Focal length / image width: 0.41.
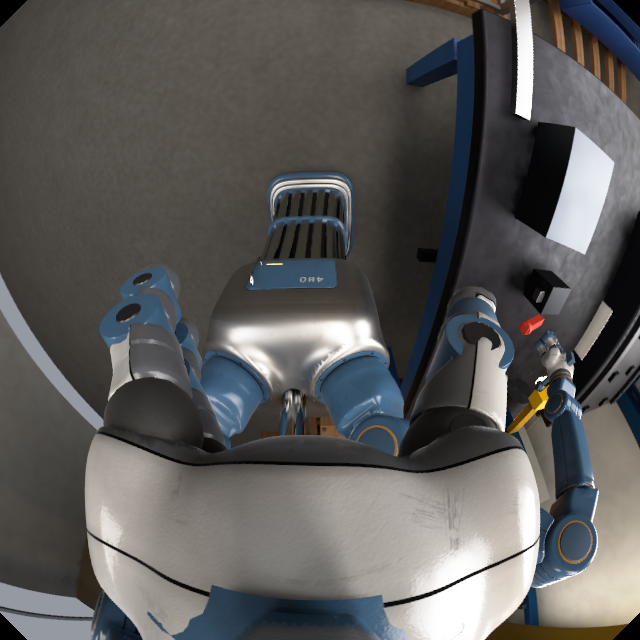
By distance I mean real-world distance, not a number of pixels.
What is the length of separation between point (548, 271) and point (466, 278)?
0.40 m

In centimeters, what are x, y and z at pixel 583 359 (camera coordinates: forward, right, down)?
(95.2, 153.1, 22.9)

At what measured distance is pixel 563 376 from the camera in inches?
15.05

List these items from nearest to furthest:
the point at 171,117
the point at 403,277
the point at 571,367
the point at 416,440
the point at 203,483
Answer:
1. the point at 203,483
2. the point at 416,440
3. the point at 571,367
4. the point at 171,117
5. the point at 403,277

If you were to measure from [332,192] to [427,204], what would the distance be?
0.67 metres

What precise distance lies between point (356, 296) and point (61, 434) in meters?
6.22

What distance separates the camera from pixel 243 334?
0.45 metres

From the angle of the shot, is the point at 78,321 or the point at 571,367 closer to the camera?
the point at 571,367

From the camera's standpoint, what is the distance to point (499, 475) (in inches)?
1.23

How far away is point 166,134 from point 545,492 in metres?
5.26

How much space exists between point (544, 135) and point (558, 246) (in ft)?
1.45

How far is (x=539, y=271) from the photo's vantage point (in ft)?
2.36

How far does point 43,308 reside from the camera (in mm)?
1898

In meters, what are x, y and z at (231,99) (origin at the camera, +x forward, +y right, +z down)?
(1.014, -0.485, -1.208)

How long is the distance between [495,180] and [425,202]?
2.973ft

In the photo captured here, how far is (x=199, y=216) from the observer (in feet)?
4.79

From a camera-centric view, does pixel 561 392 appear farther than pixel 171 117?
No

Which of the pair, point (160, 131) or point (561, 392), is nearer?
point (561, 392)

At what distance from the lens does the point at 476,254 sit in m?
0.72

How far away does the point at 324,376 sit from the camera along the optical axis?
46.1 cm

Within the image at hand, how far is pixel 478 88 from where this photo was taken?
419 mm

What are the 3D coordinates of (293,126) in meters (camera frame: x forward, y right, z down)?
(1.142, -0.144, -1.048)

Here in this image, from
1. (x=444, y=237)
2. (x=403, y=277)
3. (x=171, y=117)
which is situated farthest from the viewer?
(x=403, y=277)
